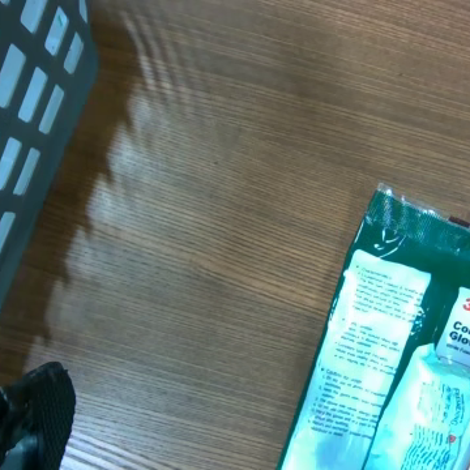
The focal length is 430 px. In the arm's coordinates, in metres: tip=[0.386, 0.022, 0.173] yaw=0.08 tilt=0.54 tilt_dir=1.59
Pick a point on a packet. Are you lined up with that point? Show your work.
Packet: pixel (443, 287)
Where the gripper would land: (282, 311)
Offset right in the picture ≈ 0.103 m
Offset up in the picture ≈ 0.017 m
Picture right, in the arm's axes = (cos(yaw), sin(yaw)) = (cos(0.08), sin(0.08)) = (0.997, 0.080)
Picture up, in the arm's axes = (-sin(yaw), cos(yaw)) = (-0.080, 0.997)
Move = offset right × picture right + offset up × picture up = 0.103 × (0.997, 0.080) + 0.017 × (-0.080, 0.997) = (0.101, 0.025) m
New position = tip + move = (0.386, 0.022) + (0.101, 0.025) = (0.487, 0.047) m
Length of the move = √(0.101² + 0.025²) = 0.104 m
Lined up (within 0.02 m)? 0.104 ≥ 0.02, so no
